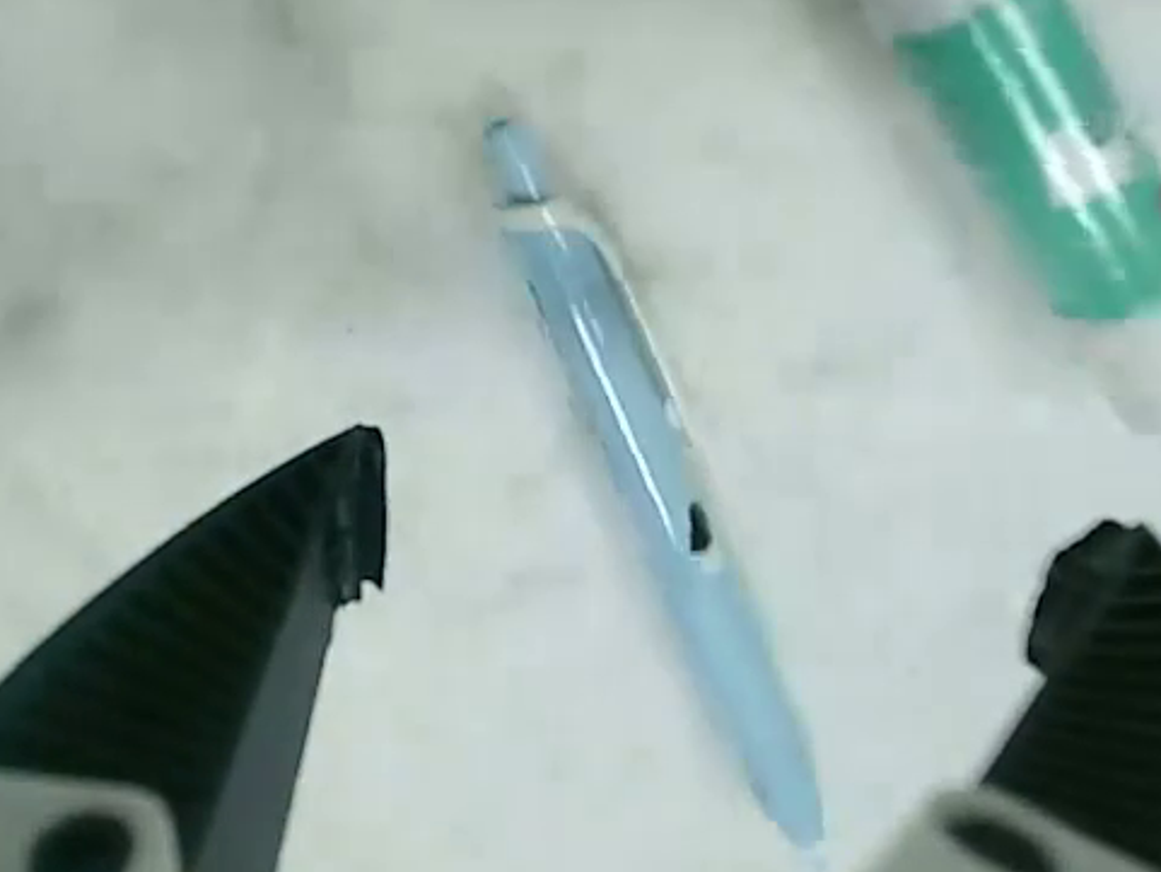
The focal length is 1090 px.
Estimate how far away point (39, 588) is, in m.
0.184
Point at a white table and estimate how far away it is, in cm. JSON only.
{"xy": [22, 102], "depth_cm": 15.5}
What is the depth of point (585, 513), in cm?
18.2
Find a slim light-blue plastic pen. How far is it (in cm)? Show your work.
Pixel: (623, 356)
Opposite edges: (624, 495), (695, 465)
Apparent size = sqrt((695 - 624)**2 + (495 - 465)**2) = 77 px
True size ~ 1.3 cm
Depth = focal length * true size / apparent size = 1090 * 1.3 / 77 = 18.4 cm
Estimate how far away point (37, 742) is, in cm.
8.5
